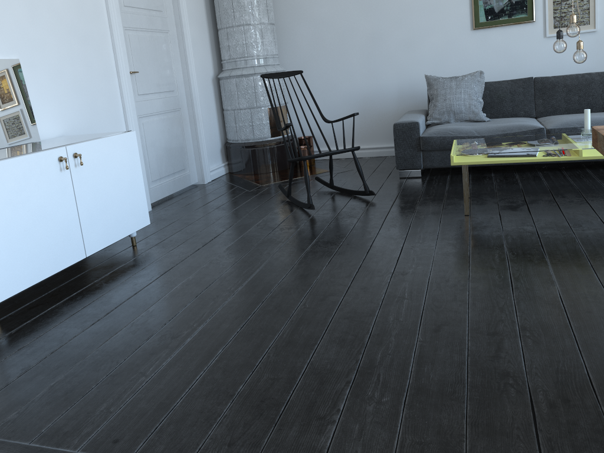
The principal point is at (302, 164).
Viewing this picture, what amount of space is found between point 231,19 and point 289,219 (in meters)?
2.52

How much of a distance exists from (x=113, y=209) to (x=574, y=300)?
2.41 m

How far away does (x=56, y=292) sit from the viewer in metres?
2.68

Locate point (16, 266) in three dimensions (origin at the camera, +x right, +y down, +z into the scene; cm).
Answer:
(-131, 47, 239)

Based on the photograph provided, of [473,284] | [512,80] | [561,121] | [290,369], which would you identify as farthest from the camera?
[512,80]

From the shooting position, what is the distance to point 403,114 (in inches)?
216

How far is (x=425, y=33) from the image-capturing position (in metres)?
5.25

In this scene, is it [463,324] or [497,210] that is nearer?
[463,324]

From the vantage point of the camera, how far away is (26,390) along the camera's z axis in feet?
5.91

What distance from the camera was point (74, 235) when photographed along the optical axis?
2.74 meters

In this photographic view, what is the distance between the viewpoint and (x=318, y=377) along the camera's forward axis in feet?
5.54

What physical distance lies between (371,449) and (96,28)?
3.44 meters

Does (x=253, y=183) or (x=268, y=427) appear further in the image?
(x=253, y=183)

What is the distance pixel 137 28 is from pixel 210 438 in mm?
3638

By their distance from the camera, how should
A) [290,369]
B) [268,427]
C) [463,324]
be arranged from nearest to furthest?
[268,427]
[290,369]
[463,324]

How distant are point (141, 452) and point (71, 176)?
1693 mm

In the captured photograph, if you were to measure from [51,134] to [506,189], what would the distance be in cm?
314

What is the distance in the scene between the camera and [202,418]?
155cm

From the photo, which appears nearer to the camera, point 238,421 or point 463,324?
point 238,421

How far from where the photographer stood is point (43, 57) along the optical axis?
3.31 metres

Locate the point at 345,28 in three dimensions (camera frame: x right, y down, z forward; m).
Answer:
(0.46, -1.44, 5.49)

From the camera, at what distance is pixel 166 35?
477 centimetres

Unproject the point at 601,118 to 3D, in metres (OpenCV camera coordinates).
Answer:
(2.29, -0.35, 3.98)
